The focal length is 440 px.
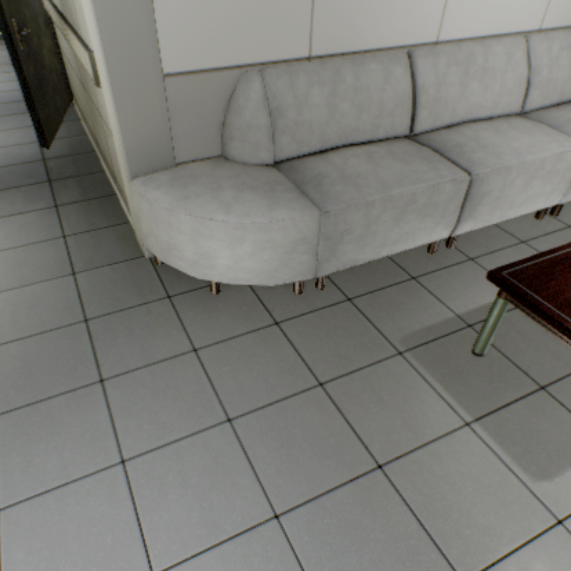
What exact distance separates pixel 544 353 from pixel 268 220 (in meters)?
1.66

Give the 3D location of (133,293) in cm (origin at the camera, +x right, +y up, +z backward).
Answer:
(-96, -6, -274)

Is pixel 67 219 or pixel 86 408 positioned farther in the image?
pixel 67 219

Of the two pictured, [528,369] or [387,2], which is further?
[387,2]

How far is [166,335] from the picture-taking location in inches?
97.1

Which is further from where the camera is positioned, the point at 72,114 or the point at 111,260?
the point at 72,114

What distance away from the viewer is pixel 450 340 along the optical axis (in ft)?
8.24

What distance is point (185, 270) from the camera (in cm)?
264

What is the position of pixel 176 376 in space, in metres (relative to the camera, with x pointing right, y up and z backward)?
(-0.57, -0.48, -2.23)

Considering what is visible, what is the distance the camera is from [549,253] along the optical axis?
2267 millimetres

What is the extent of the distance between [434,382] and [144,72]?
2229 mm

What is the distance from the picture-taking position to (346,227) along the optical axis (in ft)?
8.35

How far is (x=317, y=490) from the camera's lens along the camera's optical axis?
1793 millimetres

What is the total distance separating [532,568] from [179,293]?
220 cm

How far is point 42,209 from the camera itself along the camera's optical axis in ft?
11.6

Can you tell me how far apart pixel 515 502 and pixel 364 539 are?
2.15 feet

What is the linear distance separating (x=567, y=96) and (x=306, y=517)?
12.6 feet

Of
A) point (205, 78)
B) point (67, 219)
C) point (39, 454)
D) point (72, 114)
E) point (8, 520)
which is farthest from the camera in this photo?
point (72, 114)

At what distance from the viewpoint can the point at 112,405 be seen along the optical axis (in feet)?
6.83

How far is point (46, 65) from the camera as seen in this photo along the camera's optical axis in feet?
15.2

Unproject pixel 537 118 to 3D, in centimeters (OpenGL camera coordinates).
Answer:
(191, 126, -356)

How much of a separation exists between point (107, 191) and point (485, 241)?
3.06 meters

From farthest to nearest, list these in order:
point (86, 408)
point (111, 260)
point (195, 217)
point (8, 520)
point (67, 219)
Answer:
1. point (67, 219)
2. point (111, 260)
3. point (195, 217)
4. point (86, 408)
5. point (8, 520)
